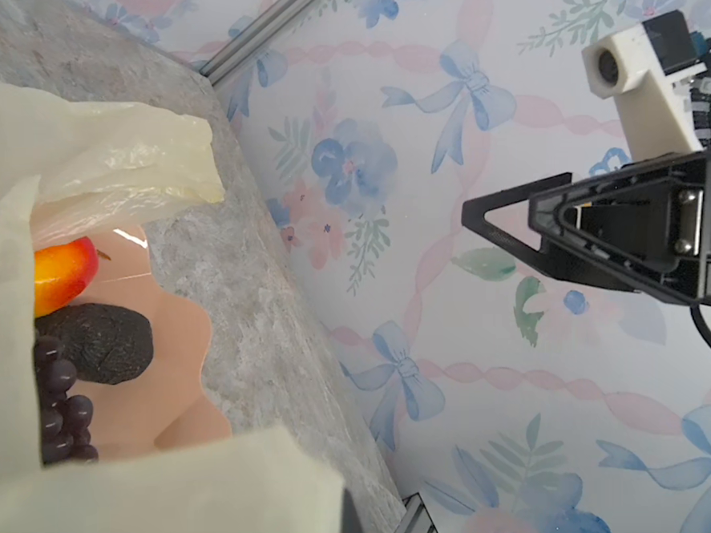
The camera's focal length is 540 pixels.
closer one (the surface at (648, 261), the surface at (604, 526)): surface at (648, 261)
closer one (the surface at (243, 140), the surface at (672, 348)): surface at (672, 348)
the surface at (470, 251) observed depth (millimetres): 802
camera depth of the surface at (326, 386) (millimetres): 754
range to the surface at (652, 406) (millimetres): 725
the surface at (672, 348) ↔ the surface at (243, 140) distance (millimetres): 709
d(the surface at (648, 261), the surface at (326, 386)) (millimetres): 539
